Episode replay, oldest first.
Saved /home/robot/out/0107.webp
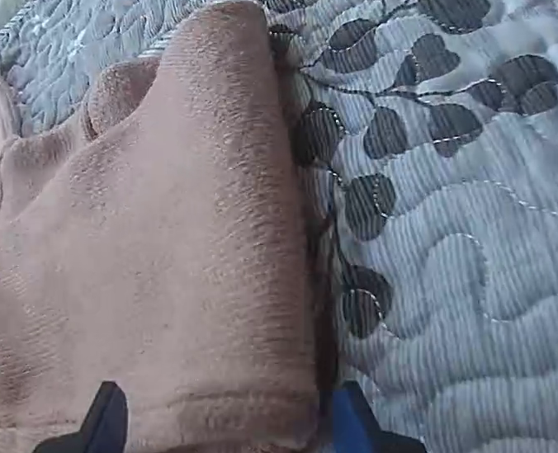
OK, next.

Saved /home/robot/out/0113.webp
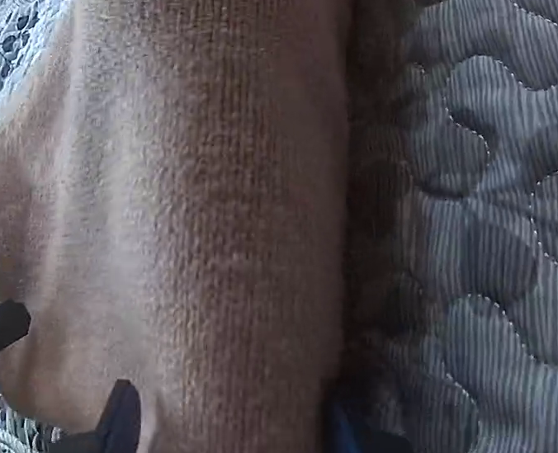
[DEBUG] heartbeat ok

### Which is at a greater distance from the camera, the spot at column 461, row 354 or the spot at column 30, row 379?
spot at column 30, row 379

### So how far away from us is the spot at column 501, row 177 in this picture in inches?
4

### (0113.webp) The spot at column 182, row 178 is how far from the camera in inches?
4

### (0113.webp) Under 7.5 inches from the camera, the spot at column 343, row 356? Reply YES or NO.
YES

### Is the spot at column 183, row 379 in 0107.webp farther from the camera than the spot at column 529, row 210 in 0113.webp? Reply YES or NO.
YES

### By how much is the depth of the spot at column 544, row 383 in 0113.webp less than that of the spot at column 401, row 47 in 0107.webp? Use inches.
2

